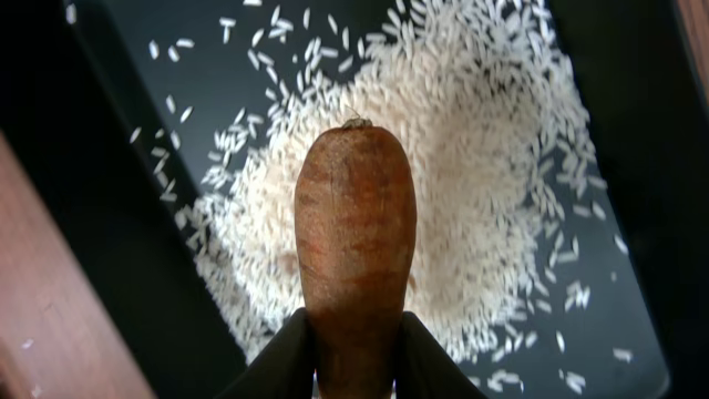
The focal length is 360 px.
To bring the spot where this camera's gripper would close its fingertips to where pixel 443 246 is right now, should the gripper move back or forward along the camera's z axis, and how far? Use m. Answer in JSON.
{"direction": "forward", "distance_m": 0.041}

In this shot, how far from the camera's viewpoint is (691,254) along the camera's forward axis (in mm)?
102

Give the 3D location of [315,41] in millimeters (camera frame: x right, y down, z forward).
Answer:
(-14, -57, 129)

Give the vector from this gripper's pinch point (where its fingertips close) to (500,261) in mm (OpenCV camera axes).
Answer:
(55, -11, 39)

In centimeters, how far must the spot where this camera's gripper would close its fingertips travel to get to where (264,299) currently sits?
7.6

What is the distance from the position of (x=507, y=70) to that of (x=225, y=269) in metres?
0.14

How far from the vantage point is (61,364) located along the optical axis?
0.20m

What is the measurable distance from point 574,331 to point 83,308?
23.2 centimetres

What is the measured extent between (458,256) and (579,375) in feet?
0.22

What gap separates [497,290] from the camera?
13.7cm

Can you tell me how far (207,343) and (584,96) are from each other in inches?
6.93

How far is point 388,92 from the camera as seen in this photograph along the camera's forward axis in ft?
0.42

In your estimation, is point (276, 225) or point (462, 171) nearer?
point (462, 171)

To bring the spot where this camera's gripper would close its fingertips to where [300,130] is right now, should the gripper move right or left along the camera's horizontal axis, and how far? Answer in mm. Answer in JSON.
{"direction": "left", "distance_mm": 20}

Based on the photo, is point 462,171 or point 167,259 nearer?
point 462,171

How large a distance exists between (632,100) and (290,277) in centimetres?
13.3

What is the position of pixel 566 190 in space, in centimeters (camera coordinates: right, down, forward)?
(7.3, -0.4, 12.4)

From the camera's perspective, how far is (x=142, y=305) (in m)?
0.14

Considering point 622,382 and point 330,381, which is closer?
point 330,381

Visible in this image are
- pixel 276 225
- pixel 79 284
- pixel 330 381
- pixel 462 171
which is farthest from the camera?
pixel 79 284

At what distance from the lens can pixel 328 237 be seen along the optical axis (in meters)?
0.08

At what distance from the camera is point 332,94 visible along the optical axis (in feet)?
0.43

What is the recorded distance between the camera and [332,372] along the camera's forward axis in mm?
85

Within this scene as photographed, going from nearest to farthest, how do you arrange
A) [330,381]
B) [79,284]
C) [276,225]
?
1. [330,381]
2. [276,225]
3. [79,284]

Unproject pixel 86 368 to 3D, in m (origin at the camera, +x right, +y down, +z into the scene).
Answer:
(-0.148, 0.093, 0.196)

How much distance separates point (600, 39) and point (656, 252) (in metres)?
0.07

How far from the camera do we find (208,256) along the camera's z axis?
0.524 feet
